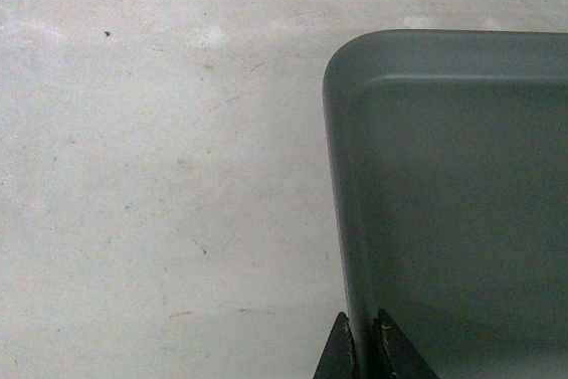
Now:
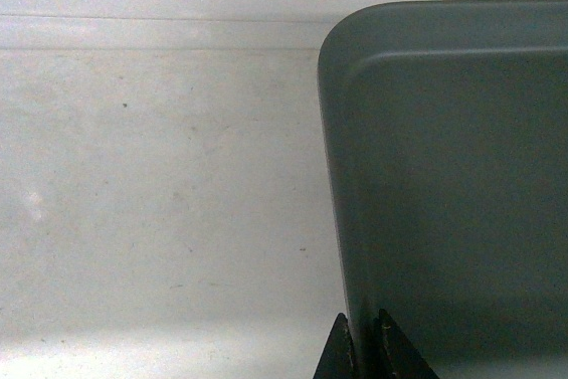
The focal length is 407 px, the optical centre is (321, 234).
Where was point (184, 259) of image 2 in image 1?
[193, 266]
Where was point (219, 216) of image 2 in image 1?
[250, 196]
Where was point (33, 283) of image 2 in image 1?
out of view
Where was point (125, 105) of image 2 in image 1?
[107, 33]
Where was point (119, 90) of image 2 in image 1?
[99, 14]
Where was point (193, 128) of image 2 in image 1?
[207, 66]
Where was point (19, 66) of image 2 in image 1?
out of view
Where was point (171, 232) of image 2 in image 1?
[172, 221]
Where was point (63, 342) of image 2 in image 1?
out of view
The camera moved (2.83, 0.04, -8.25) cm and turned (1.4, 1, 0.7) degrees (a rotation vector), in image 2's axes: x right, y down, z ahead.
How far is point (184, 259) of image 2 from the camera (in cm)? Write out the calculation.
In image 1: (193, 266)
Lens distortion: small
Corrected for the turn = (193, 266) rotated by (-1.4, -1, -0.7) degrees = (185, 278)
Disparity in y = 278 − 259 = 19 px
Pixels from centre = 278 − 234 = 44 px
Depth = (focal length × move down − pixels from centre × move ahead) ÷ disparity = (407 × 0.04 − 44 × (-8.25)) ÷ 19 = (16.28 − (-363)) ÷ 19 = 379.28 ÷ 19 = 20.0 cm
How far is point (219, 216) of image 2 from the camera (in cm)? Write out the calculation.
In image 1: (250, 196)
Lens distortion: small
Corrected for the turn = (250, 196) rotated by (-1.4, -1, -0.7) degrees = (242, 207)
Disparity in x = 242 − 219 = 23 px
Pixels from centre = 242 − 321 = -79 px
Depth = (focal length × move right − pixels from centre × move ahead) ÷ disparity = (407 × 2.83 − (-79) × (-8.25)) ÷ 23 = (1151.81 − 651.75) ÷ 23 = 500.06 ÷ 23 = 21.7 cm
